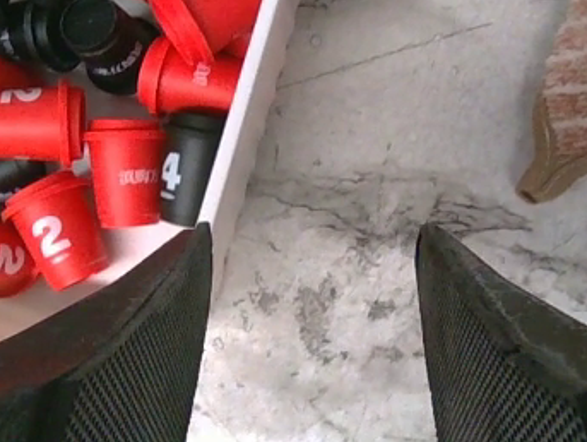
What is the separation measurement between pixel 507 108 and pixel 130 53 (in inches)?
6.17

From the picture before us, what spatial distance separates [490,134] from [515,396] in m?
0.210

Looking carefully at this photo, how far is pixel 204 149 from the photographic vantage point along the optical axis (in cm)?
26.0

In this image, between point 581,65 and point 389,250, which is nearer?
point 581,65

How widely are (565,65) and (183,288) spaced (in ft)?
0.607

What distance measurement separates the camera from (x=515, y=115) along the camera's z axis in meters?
0.270

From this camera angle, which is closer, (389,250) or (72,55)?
(389,250)

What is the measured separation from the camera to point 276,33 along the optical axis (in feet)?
0.804

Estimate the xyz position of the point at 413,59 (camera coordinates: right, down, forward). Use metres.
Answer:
(0.051, -0.069, 0.281)

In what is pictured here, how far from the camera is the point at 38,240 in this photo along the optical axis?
0.903ft

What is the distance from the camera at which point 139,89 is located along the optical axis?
0.268 metres

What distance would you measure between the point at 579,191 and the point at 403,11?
0.106 metres

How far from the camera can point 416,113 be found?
0.278 metres

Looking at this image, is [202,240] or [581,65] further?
[581,65]

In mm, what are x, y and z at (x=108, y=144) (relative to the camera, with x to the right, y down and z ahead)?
(-73, -30, 268)

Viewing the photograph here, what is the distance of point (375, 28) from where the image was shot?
28.6 centimetres

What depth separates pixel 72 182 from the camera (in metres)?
0.278

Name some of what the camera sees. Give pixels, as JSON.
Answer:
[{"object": "capsules", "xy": [72, 59]}]
